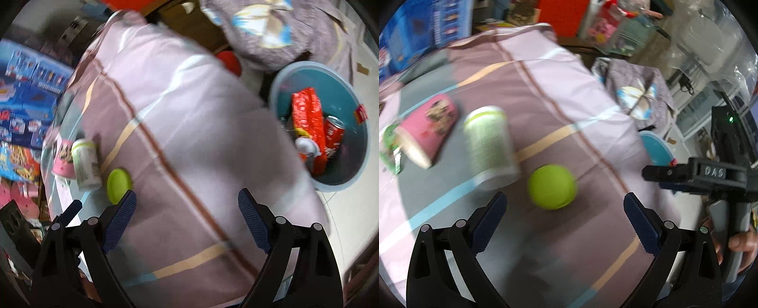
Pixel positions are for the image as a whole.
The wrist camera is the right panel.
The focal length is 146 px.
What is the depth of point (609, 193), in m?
0.198
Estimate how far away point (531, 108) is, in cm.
23.0
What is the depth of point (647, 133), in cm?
41.1
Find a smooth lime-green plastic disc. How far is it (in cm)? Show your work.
Position in the image: (553, 187)
Edges: (546, 165), (557, 209)
Size in the image = sqrt((557 - 546)**2 + (209 - 165)**2) = 45 px
True size ~ 5.5 cm
Depth = focal length * true size / size in the image = 146 * 5.5 / 45 = 17.8 cm
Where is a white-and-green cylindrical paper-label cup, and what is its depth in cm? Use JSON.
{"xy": [489, 144], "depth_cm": 13.5}
